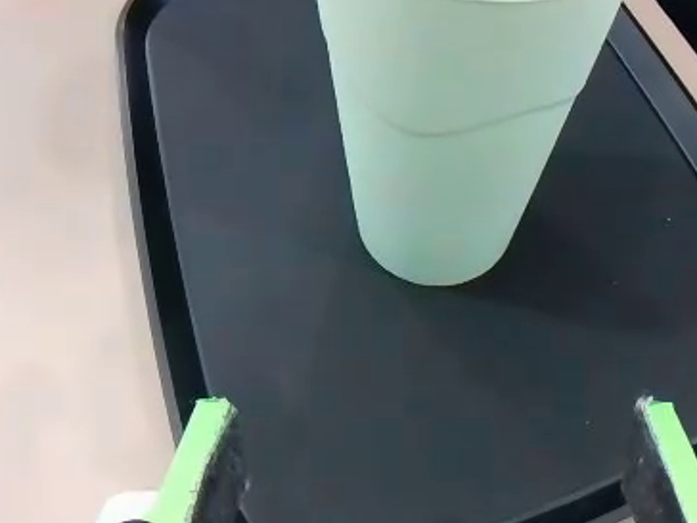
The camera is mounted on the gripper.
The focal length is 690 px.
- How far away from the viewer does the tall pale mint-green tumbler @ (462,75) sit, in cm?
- Seen from the camera, the tall pale mint-green tumbler @ (462,75) lies at a depth of 15.9 centimetres.
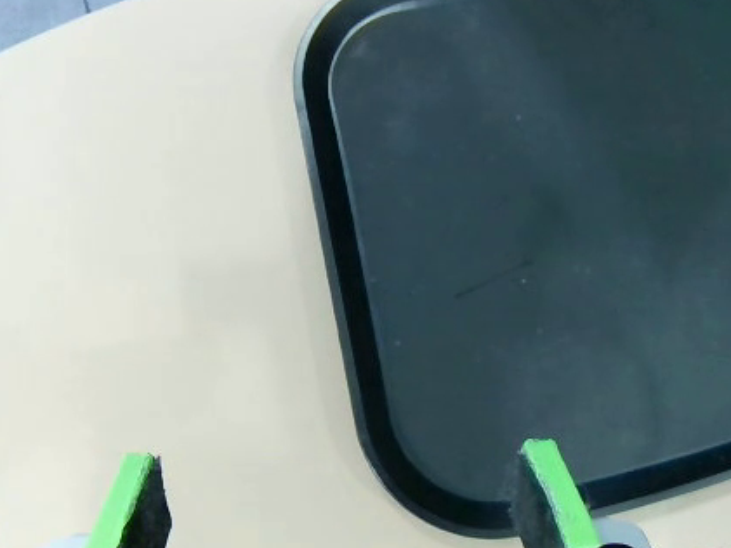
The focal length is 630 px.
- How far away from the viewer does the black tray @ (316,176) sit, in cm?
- Seen from the camera, the black tray @ (316,176) lies at a depth of 26.9 centimetres.
